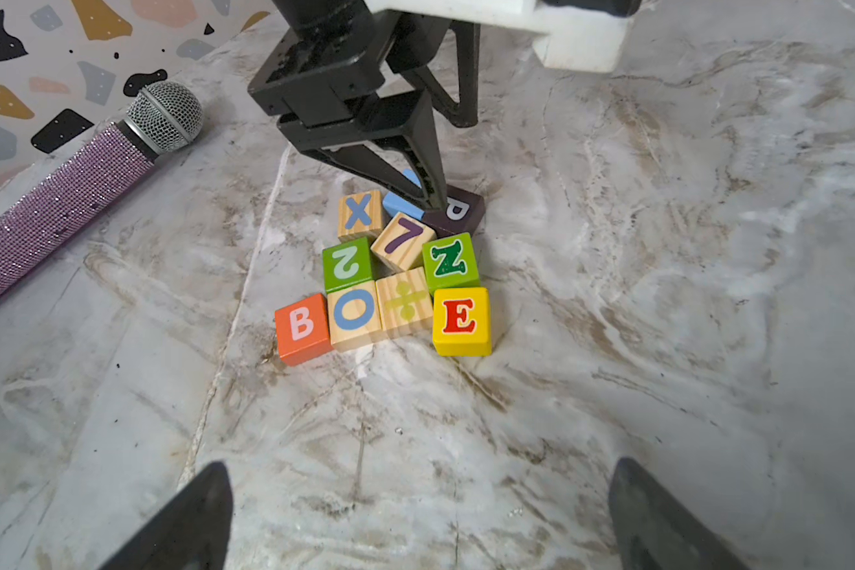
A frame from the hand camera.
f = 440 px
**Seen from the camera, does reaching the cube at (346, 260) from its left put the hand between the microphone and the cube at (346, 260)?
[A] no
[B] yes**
[B]

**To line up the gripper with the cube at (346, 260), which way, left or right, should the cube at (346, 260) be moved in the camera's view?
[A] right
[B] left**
[A]

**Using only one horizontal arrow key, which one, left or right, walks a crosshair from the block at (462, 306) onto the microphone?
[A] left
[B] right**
[A]

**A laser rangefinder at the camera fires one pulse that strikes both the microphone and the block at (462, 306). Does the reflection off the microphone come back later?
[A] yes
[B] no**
[A]

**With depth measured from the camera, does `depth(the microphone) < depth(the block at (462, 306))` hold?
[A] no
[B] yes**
[A]

